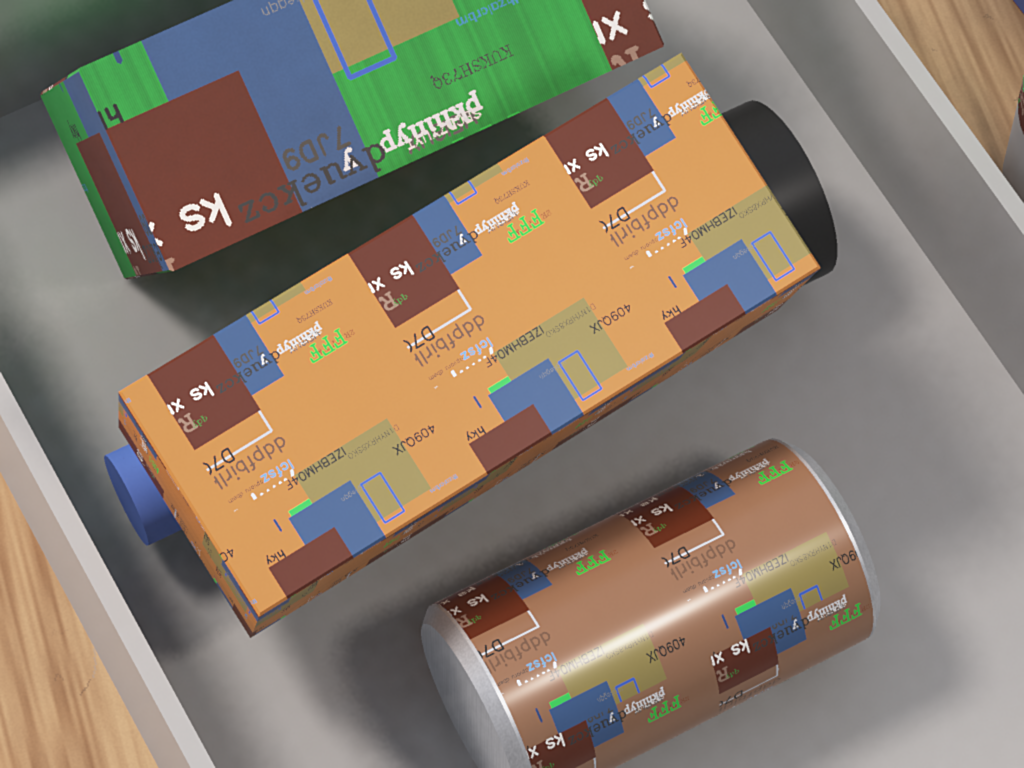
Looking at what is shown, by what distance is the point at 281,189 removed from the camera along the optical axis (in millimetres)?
1035

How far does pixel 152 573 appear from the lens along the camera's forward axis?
1.065 m

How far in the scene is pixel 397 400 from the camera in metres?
0.964

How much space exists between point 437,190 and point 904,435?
6.79 inches

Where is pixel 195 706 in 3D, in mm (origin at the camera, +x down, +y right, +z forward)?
(97, -95, 1043)

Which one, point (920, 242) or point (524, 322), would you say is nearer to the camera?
point (524, 322)

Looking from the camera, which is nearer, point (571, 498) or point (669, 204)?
point (669, 204)

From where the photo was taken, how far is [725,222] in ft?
3.225

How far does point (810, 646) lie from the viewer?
1008 mm

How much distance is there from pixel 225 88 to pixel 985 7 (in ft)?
0.932

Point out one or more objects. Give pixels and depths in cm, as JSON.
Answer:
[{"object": "box", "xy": [309, 105], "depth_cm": 103.7}]

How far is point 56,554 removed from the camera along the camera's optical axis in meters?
1.037

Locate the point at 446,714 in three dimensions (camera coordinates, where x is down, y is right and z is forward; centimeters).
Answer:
(9.9, -2.0, 104.2)

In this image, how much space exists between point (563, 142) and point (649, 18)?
9.7 cm

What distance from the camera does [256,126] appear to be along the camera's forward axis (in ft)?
3.388

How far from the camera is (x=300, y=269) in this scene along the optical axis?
111.7 cm

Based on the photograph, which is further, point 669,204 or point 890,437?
point 890,437

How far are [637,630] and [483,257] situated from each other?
4.51 inches
